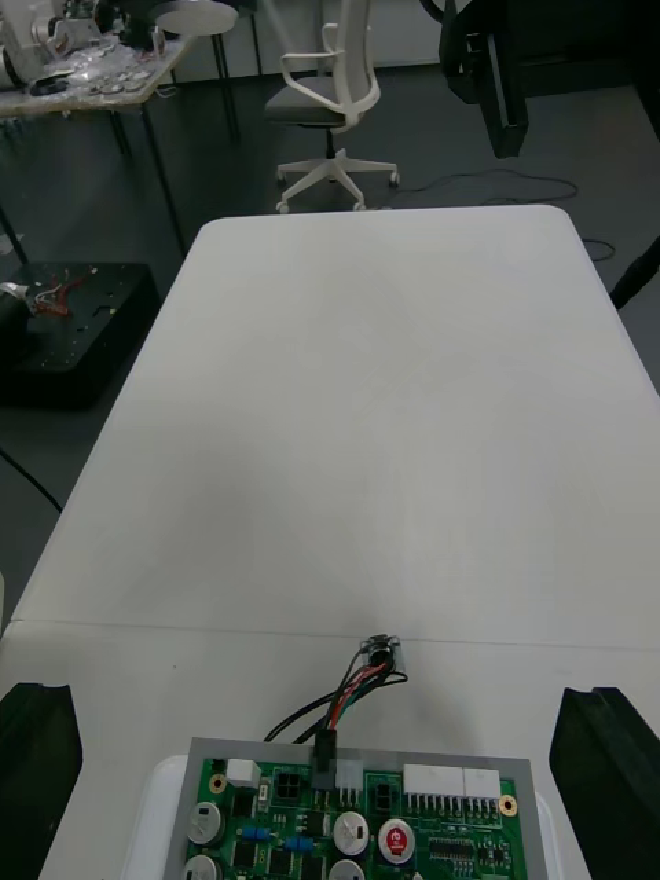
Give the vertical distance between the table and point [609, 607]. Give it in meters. Its height is 0.000 metres.
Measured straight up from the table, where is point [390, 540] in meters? Its height is 0.000 metres.
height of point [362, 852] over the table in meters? Its height is 0.154 metres.
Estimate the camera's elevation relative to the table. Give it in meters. It's 0.489 metres up.
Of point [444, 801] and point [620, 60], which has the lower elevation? It's point [444, 801].
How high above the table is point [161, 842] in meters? It's 0.108 metres up.
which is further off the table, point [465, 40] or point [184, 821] Point [465, 40] is higher.
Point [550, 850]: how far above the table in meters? Its height is 0.141 metres.
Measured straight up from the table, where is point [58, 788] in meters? It's 0.390 metres up.
